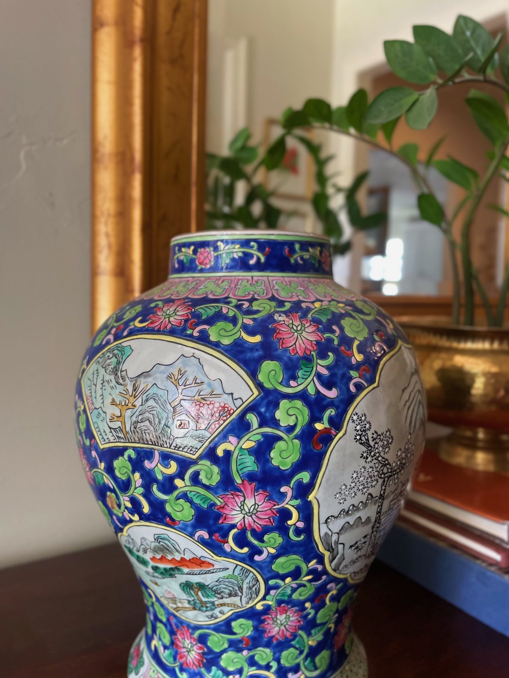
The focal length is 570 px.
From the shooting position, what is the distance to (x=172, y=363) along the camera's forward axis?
40cm

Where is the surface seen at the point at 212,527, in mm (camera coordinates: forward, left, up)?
(402, 29, -133)

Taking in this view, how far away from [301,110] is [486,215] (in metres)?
0.84

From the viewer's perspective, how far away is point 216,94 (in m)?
0.93

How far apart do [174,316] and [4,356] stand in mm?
346

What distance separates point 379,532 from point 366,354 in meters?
0.15

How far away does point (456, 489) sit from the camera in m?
0.73

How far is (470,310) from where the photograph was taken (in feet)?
2.90

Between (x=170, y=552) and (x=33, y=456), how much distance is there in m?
0.35

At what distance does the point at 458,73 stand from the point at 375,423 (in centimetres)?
44

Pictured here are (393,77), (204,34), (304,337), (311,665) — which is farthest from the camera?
(393,77)

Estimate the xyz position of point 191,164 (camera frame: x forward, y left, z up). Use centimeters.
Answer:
(76, 8, 23)

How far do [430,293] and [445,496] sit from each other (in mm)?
585

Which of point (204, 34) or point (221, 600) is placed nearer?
point (221, 600)

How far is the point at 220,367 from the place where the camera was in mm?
394

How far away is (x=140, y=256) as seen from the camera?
0.72 meters

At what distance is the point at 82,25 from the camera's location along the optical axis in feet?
2.28

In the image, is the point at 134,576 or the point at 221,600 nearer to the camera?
the point at 221,600

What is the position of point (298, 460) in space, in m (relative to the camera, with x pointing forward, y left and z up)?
(0.39, -0.03, -0.08)

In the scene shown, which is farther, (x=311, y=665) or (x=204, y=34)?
(x=204, y=34)

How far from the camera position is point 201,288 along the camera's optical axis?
460 millimetres

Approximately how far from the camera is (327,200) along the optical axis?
41.6 inches

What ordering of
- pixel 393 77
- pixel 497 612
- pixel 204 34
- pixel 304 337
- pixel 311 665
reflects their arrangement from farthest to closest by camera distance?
pixel 393 77 > pixel 204 34 > pixel 497 612 > pixel 311 665 > pixel 304 337
